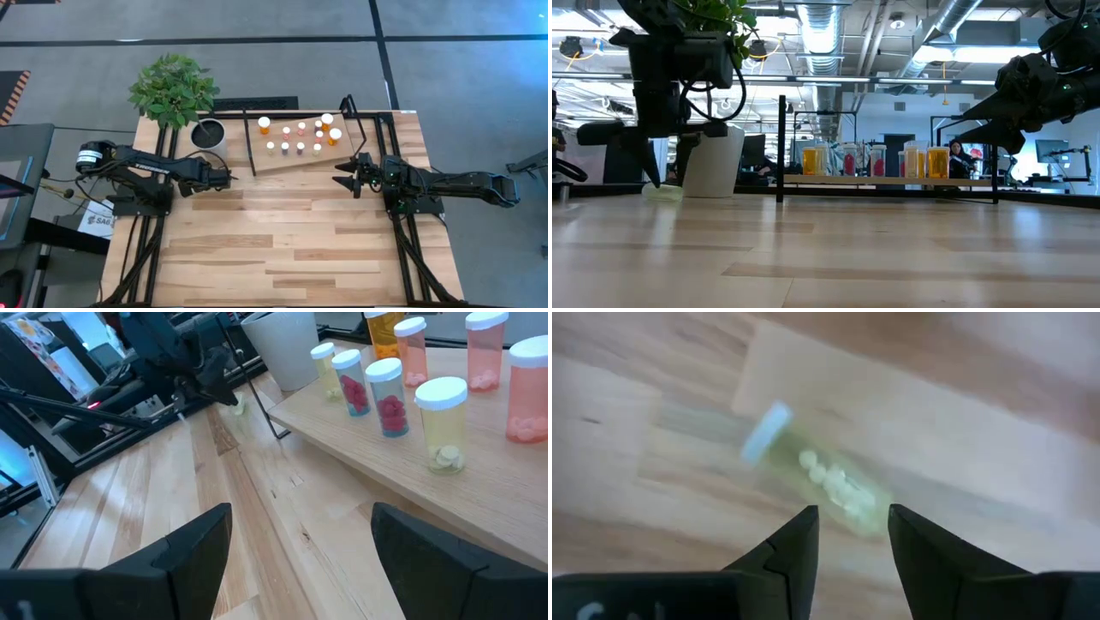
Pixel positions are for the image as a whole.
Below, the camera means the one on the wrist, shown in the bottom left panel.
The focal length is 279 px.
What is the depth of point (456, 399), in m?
0.153
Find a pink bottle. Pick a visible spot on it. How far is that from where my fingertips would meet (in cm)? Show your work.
Where the fingertips would meet: at (303, 514), depth ~ 10.9 cm
Pink bottle: at (530, 389), depth ~ 16.7 cm
Ahead = object depth - fingertip depth = 16.7 - 10.9 = 5.8 cm
Right of the fingertips ~ 14.4 cm
Down from the fingertips ~ -6.6 cm
Total distance = sqrt(ahead**2 + right**2 + down**2) = sqrt(5.8**2 + 14.4**2 + (-6.6)**2) = 16.9 cm
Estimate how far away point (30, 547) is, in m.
0.479
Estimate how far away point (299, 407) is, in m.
0.371
